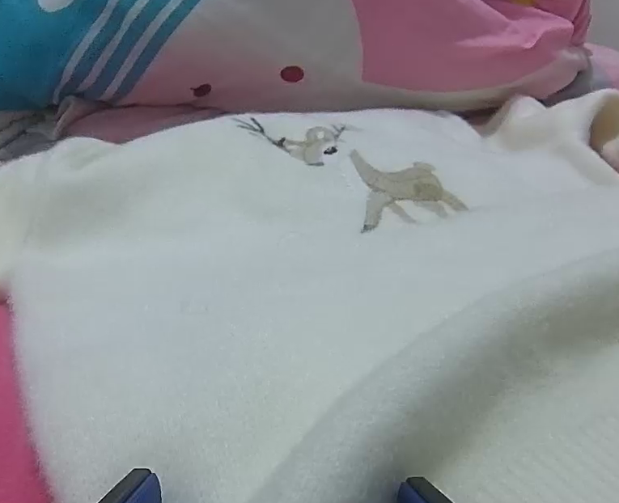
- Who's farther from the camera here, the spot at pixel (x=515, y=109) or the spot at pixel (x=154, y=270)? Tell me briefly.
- Farther: the spot at pixel (x=515, y=109)
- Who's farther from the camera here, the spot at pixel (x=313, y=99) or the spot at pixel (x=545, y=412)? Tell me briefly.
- Farther: the spot at pixel (x=313, y=99)
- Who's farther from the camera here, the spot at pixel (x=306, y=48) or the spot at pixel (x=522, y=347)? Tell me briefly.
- Farther: the spot at pixel (x=306, y=48)
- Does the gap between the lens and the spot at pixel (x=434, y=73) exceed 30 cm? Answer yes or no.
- yes
